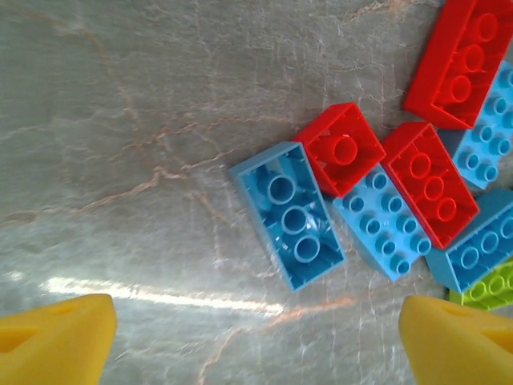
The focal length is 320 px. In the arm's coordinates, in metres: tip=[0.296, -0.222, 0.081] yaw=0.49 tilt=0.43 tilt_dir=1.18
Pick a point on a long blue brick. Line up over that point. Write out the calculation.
Long blue brick: pixel (483, 245)
Where the gripper would land: (211, 239)
Error right in the picture ≈ 0.161 m
Error up in the picture ≈ -0.015 m
Picture right, in the arm's axes = (cos(yaw), sin(yaw)) = (cos(0.49), sin(0.49)) = (0.882, 0.471)
Picture up, in the arm's axes = (-sin(yaw), cos(yaw)) = (-0.471, 0.882)
Move = error right × picture right + error up × picture up = 0.161 × (0.882, 0.471) + (-0.015) × (-0.471, 0.882) = (0.149, 0.063) m
Target = tip + move = (0.296, -0.222) + (0.149, 0.063) = (0.445, -0.159) m
Distance to move = √(0.149² + 0.063²) = 0.162 m
Lined up to begin with (within 0.02 m)? 0.162 ≥ 0.02, so no
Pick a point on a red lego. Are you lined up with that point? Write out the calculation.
Red lego: pixel (469, 43)
Where the gripper would land: (211, 239)
Error right in the picture ≈ 0.130 m
Error up in the picture ≈ 0.095 m
Picture right, in the arm's axes = (cos(yaw), sin(yaw)) = (cos(0.49), sin(0.49)) = (0.882, 0.471)
Picture up, in the arm's axes = (-sin(yaw), cos(yaw)) = (-0.471, 0.882)
Move = error right × picture right + error up × picture up = 0.130 × (0.882, 0.471) + 0.095 × (-0.471, 0.882) = (0.070, 0.145) m
Target = tip + move = (0.296, -0.222) + (0.070, 0.145) = (0.366, -0.077) m
Distance to move = √(0.070² + 0.145²) = 0.161 m
Lined up (within 0.02 m)? 0.161 ≥ 0.02, so no
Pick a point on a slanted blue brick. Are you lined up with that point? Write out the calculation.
Slanted blue brick: pixel (390, 238)
Where the gripper would land: (211, 239)
Error right in the picture ≈ 0.089 m
Error up in the picture ≈ -0.002 m
Picture right, in the arm's axes = (cos(yaw), sin(yaw)) = (cos(0.49), sin(0.49)) = (0.882, 0.471)
Picture up, in the arm's axes = (-sin(yaw), cos(yaw)) = (-0.471, 0.882)
Move = error right × picture right + error up × picture up = 0.089 × (0.882, 0.471) + (-0.002) × (-0.471, 0.882) = (0.079, 0.040) m
Target = tip + move = (0.296, -0.222) + (0.079, 0.040) = (0.375, -0.182) m
Distance to move = √(0.079² + 0.040²) = 0.089 m
Lined up (within 0.02 m)? 0.089 ≥ 0.02, so no
